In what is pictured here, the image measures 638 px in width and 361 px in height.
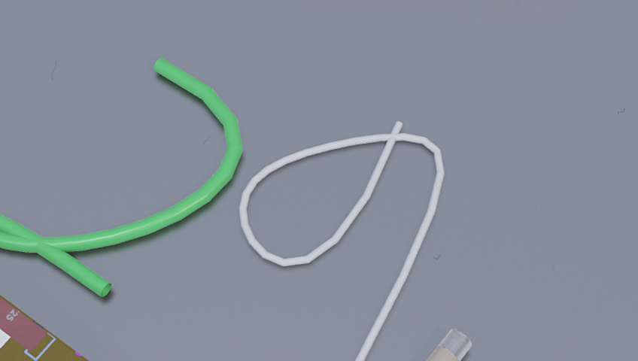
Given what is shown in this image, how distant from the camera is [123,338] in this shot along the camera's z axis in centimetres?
52.4

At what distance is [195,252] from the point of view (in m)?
0.54

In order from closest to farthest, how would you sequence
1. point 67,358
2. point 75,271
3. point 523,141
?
point 67,358, point 75,271, point 523,141

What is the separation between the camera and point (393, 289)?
20.82 inches

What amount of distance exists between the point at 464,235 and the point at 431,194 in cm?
2.3

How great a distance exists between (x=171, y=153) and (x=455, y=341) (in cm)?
15.2

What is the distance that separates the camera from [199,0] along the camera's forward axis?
23.93 inches

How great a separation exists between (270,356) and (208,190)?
7.8cm

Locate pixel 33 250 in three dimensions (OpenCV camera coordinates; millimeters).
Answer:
(-120, 29, 540)

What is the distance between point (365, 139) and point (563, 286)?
107 millimetres

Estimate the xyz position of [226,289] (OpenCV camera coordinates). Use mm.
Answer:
(-39, 45, 534)

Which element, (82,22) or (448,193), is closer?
(448,193)

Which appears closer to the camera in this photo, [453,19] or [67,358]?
[67,358]

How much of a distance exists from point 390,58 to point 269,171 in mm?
81

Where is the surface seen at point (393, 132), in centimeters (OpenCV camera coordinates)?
(3.3, -2.1, 56.6)

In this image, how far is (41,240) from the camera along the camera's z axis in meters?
0.54

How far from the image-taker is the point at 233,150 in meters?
0.56

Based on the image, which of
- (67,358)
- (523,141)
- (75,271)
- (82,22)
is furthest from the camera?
(82,22)

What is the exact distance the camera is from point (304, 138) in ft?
1.87

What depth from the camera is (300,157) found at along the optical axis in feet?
1.84

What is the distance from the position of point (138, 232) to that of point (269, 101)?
8.8cm

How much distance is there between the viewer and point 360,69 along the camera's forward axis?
587mm
